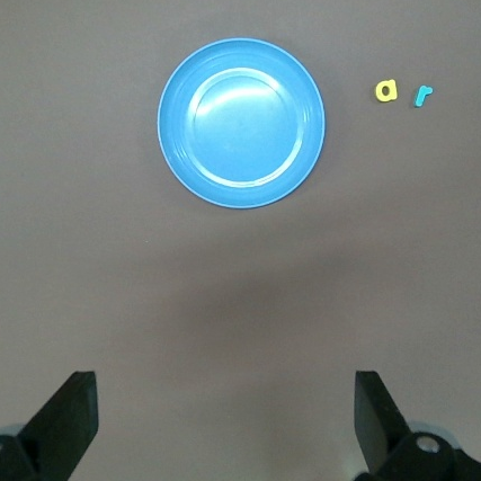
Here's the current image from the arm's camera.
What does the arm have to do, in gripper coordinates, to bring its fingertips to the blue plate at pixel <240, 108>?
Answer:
left 0.8 cm, up 15.9 cm, forward 37.8 cm
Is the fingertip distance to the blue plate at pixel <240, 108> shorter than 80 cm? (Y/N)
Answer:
Y
